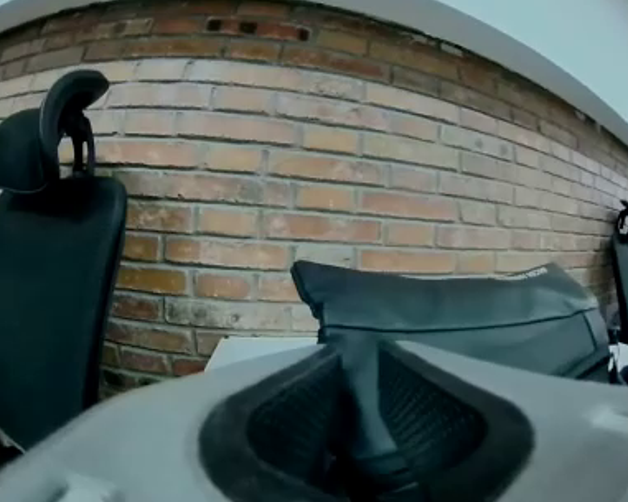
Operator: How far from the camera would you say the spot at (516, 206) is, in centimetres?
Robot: 49.4 centimetres.
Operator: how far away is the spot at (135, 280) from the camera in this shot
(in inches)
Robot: 17.1 inches.
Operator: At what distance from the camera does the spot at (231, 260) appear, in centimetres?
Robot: 45.0 centimetres.
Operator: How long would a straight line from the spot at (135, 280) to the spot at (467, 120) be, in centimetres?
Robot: 77.4 centimetres.
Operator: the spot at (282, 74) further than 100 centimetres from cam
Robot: No.
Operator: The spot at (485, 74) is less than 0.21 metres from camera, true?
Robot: No.
